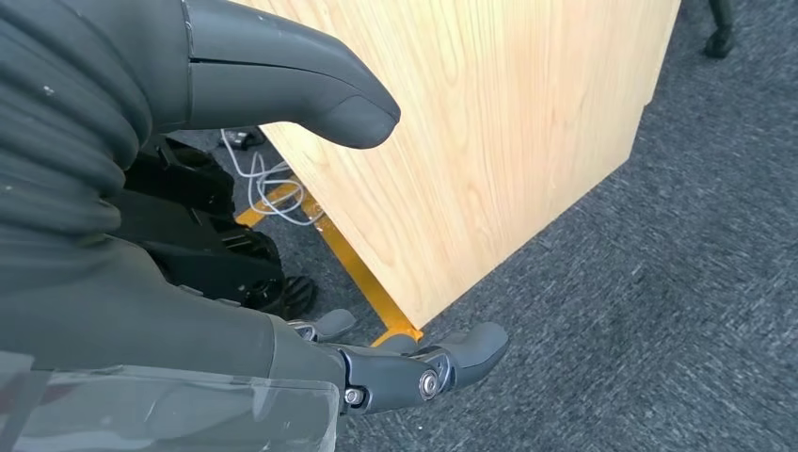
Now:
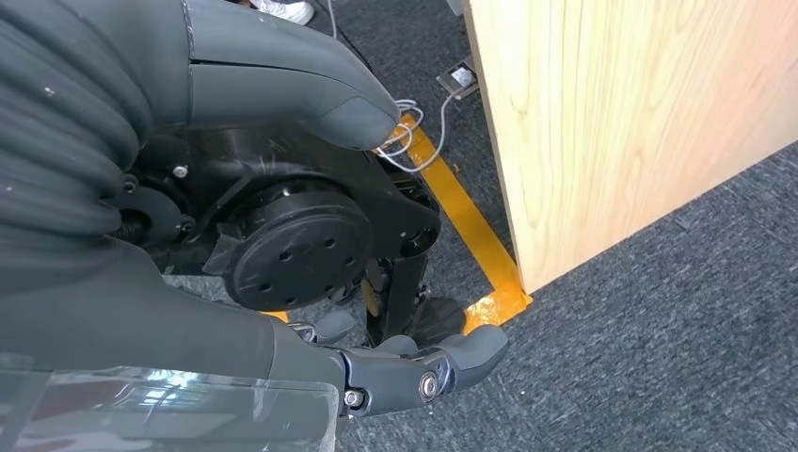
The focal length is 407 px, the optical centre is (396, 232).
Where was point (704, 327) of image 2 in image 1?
[571, 336]
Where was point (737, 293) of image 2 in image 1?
[594, 300]
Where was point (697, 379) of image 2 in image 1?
[570, 386]
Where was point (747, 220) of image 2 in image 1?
[596, 234]
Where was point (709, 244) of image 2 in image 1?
[568, 259]
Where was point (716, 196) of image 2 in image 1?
[570, 216]
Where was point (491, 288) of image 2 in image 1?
[385, 328]
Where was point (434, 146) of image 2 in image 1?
hidden
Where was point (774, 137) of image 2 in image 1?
[601, 161]
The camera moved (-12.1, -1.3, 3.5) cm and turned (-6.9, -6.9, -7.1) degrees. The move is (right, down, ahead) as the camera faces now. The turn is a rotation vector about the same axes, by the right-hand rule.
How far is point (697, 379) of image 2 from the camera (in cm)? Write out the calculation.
Same point in image 1: (570, 386)
Lens distortion: small
With the camera's turn undone = (570, 386) rotated by (6.9, 6.9, 7.1) degrees = (604, 363)
Disparity in x = 604 - 697 = -93 px
Pixels from centre = 604 - 396 = 208 px
Depth = (focal length × move right - pixels from centre × move ahead) / disparity = (407 × (-12.1) - 208 × 3.5) / (-93) = (-4924.7 - 728) / (-93) = -5652.7 / (-93) = 60.8 cm
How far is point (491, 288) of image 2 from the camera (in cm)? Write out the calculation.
Same point in image 1: (385, 328)
Lens distortion: small
With the camera's turn undone = (385, 328) rotated by (6.9, 6.9, 7.1) degrees = (425, 279)
Disparity in x = 425 - 491 = -66 px
Pixels from centre = 425 - 396 = 29 px
Depth = (focal length × move right - pixels from centre × move ahead) / disparity = (407 × (-12.1) - 29 × 3.5) / (-66) = (-4924.7 - 101.5) / (-66) = -5026.2 / (-66) = 76.2 cm
